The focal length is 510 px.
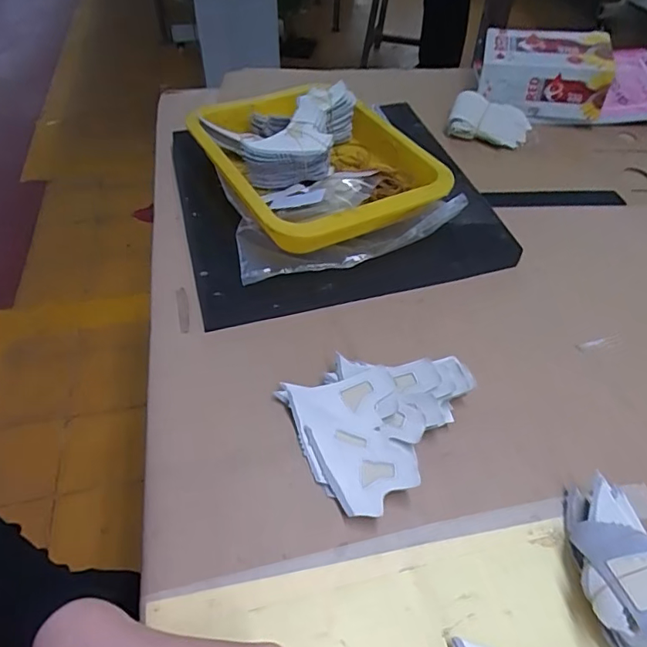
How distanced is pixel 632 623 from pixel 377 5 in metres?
2.094

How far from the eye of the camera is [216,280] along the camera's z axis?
1.502ft

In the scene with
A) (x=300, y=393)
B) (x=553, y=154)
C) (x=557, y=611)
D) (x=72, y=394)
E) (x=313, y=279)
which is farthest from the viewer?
(x=72, y=394)

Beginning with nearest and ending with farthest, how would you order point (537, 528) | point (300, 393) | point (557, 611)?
point (557, 611) < point (537, 528) < point (300, 393)

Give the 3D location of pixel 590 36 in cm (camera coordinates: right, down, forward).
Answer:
(33.3, -35.8, 64.2)

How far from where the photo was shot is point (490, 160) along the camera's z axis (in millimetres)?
636

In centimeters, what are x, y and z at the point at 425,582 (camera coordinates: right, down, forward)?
(6.3, 15.9, 31.7)

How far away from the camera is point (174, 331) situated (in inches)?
17.46

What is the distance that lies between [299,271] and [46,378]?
1077 millimetres

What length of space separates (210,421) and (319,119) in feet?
1.047

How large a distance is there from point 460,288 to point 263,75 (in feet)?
1.551

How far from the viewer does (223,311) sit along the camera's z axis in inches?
17.73

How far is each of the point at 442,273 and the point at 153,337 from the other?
0.863ft

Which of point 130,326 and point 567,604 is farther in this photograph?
point 130,326

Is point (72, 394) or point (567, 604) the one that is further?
point (72, 394)

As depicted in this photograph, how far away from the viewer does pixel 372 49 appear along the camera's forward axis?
202.5cm

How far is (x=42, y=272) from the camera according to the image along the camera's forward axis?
5.323 ft

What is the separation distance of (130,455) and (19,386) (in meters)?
0.382

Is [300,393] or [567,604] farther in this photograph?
[300,393]

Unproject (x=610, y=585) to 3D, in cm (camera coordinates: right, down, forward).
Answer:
(15.8, 14.4, 28.3)

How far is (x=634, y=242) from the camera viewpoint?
528 mm

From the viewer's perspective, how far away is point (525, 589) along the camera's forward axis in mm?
316

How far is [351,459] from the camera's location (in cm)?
36.3
